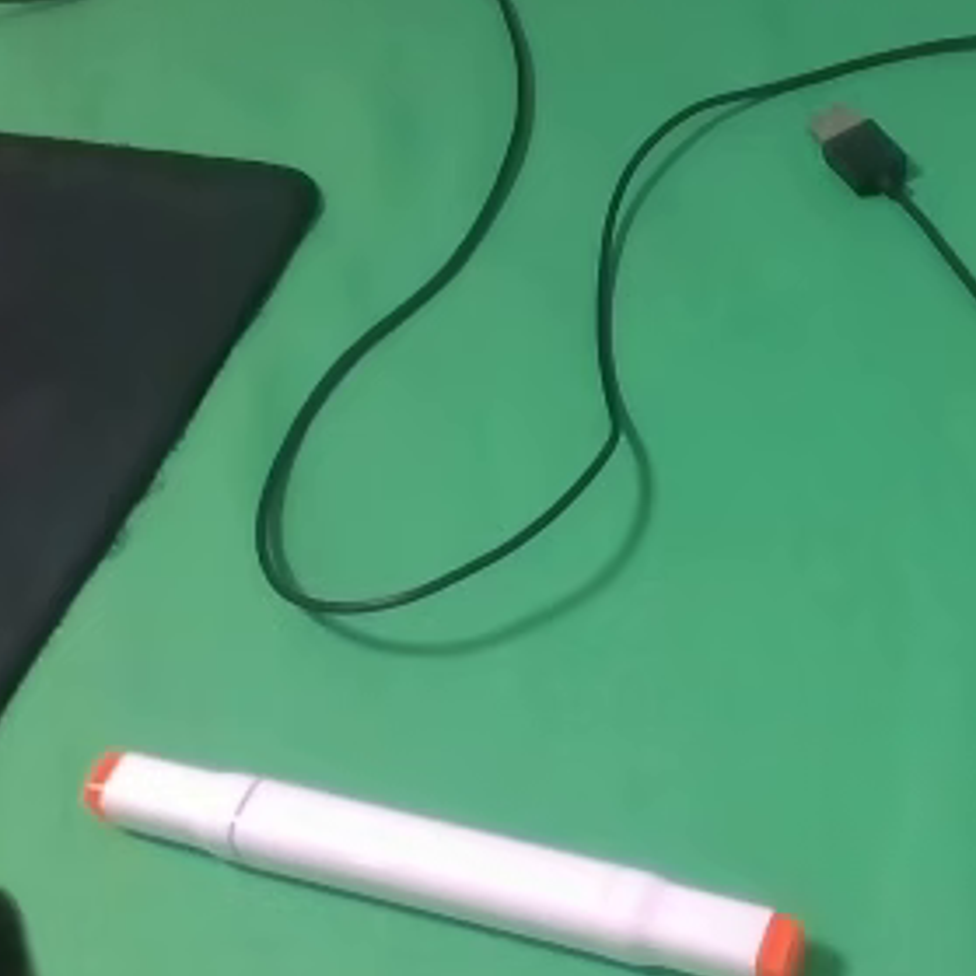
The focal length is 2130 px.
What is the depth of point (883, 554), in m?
0.474
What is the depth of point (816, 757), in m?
0.437
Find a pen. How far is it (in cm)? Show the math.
Position in the image: (435, 869)
Endpoints: (435, 914), (457, 826)
Size in the image = √((457 − 435)² + (914 − 826)²) = 91 px
Actual size ≈ 1.7 cm
Distance from the camera = focal length × actual size ÷ size in the image = 2130 × 1.7 ÷ 91 = 39.8 cm
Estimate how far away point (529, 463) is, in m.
0.506
